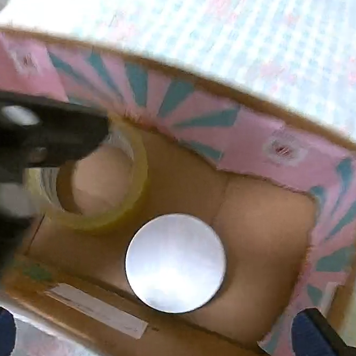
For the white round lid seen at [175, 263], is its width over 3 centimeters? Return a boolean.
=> true
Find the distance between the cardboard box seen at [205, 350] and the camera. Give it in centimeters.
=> approx. 18.6 centimeters
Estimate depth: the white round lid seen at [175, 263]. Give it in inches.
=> approx. 8.2 inches
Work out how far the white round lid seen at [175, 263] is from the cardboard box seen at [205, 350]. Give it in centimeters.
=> approx. 5.8 centimeters
